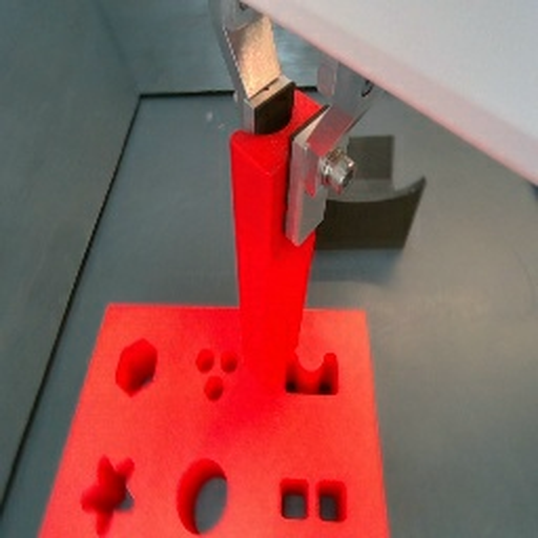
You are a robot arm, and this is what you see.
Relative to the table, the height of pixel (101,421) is 2 inches.
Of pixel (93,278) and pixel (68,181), pixel (93,278) is lower.
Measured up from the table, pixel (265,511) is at 2 inches.
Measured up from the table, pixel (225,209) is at 0 inches.
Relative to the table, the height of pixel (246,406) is 2 inches.
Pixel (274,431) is 2 inches above the table.
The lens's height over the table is 12 inches.
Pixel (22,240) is 2 inches above the table.
